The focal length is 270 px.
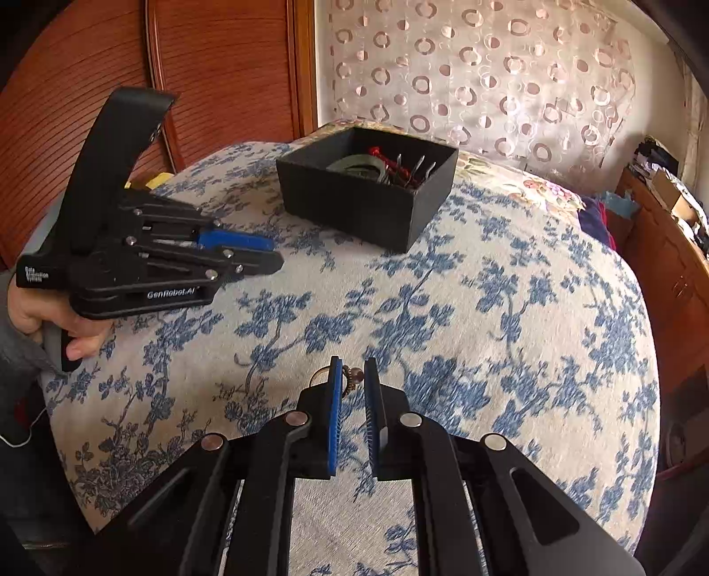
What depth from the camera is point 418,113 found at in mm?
1642

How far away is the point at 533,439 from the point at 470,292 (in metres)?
0.11

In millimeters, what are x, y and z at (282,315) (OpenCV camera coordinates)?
(-46, 11, 173)

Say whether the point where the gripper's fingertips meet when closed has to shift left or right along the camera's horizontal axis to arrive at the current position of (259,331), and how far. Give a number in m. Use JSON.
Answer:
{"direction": "left", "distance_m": 0.060}

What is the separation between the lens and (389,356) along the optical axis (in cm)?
15.4

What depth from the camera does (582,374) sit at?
5.33 inches

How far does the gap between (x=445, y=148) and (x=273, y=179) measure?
0.20 meters

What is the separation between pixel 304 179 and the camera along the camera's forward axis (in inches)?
8.08

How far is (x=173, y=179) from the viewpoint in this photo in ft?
1.13

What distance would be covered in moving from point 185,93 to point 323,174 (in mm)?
920

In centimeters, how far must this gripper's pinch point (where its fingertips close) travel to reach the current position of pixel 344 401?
2.0

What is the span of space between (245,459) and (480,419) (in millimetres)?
120

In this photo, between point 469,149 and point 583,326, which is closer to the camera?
point 583,326

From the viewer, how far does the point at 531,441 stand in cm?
11.4

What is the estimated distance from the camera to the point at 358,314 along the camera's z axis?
17.3 cm

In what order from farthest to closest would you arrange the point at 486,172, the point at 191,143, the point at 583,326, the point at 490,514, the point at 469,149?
the point at 469,149, the point at 486,172, the point at 191,143, the point at 583,326, the point at 490,514

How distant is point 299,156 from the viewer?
22.6 cm

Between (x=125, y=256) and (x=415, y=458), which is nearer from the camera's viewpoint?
(x=415, y=458)

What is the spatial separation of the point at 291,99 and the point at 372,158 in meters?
1.23

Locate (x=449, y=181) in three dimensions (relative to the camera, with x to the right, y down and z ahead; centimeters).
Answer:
(9.6, -11.7, 24.3)

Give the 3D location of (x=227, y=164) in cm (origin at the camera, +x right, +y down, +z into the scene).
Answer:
(-19.5, -21.0, 35.6)

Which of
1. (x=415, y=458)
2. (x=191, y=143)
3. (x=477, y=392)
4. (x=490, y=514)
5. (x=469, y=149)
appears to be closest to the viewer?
(x=490, y=514)

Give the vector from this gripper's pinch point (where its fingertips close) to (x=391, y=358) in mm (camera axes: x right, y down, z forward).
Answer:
(21, -3, 24)

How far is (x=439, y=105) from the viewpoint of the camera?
59.95 inches

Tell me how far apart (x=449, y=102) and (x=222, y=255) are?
204.9 cm

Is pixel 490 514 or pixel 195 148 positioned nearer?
pixel 490 514

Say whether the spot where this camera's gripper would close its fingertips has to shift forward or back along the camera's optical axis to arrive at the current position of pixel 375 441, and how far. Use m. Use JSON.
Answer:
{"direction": "back", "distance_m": 0.055}
